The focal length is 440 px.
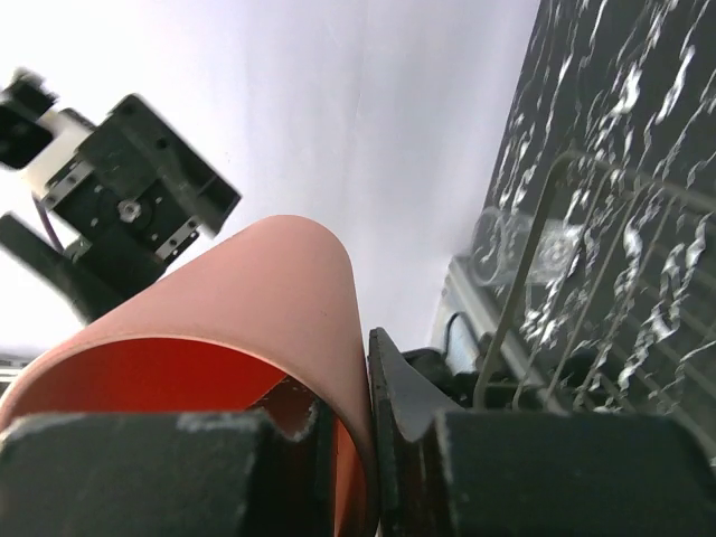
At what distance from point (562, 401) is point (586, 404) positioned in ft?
0.13

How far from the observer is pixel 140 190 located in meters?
0.32

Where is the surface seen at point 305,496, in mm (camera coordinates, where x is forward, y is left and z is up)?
(59, 8, -30)

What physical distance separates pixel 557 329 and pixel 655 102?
240mm

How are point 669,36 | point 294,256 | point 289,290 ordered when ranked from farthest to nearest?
point 669,36, point 294,256, point 289,290

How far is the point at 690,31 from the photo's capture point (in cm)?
33.9

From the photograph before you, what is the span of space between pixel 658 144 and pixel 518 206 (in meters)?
0.23

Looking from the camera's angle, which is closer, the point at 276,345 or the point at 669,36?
the point at 276,345

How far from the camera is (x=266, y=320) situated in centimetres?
8.8

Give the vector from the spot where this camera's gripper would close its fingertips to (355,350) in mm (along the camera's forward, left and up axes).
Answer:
(-37, 0, 0)

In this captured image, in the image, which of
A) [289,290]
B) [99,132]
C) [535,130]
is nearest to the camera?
[289,290]

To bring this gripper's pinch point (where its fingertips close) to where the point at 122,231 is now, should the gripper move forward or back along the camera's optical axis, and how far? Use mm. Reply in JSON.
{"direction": "forward", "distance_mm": 179}

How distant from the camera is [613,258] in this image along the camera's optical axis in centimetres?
40.5

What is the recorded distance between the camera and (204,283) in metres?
0.10

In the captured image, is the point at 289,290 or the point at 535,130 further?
the point at 535,130

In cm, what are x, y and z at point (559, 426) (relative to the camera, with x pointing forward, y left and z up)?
(3.3, -1.5, -1.2)

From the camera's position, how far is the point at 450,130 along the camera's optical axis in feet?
2.31

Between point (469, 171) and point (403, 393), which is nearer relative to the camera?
point (403, 393)

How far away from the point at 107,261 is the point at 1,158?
3.71 inches

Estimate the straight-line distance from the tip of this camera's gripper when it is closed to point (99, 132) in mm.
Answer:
264

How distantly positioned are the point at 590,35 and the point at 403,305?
1.785 feet

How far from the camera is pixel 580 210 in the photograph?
0.46 m

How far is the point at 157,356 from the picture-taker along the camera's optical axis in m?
0.13

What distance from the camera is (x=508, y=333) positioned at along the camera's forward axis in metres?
0.59

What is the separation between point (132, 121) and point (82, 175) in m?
0.06

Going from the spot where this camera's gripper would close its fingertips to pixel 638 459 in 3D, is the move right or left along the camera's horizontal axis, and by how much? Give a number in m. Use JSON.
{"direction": "right", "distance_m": 0.022}

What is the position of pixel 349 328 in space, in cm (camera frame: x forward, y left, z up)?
(12.1, 0.4, -1.5)
